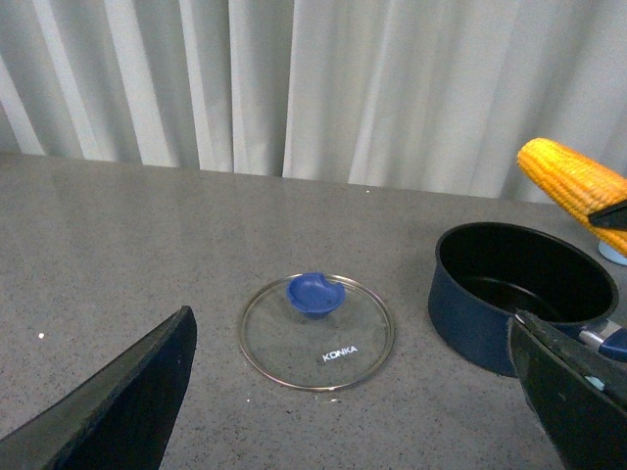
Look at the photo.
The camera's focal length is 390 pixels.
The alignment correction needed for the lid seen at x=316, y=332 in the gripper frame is 0 centimeters left and 23 centimeters down.
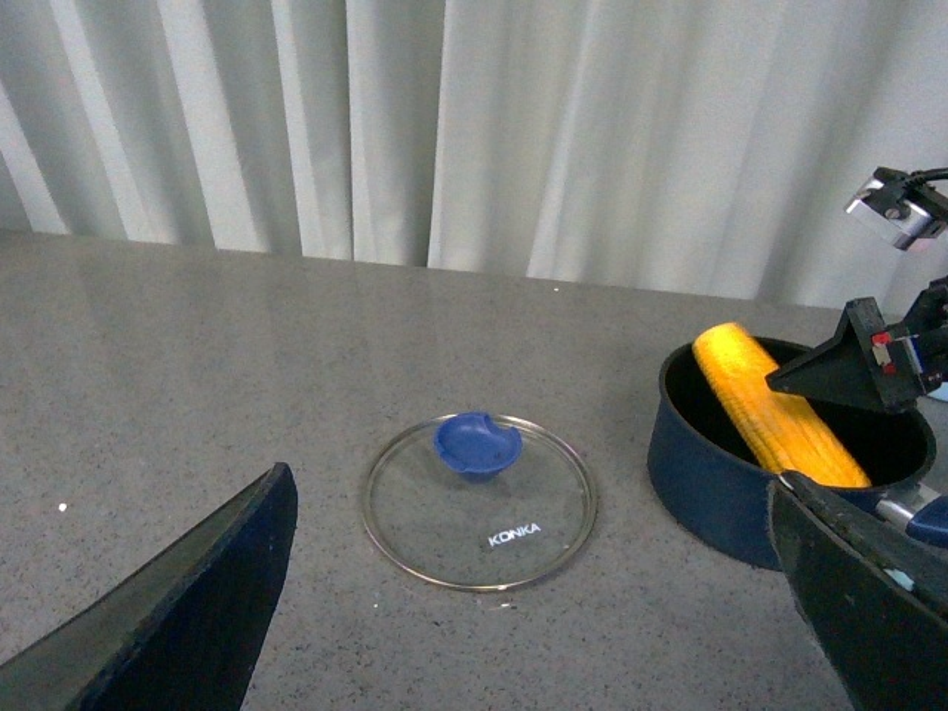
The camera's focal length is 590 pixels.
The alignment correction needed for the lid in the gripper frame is 0 centimeters left and 23 centimeters down.
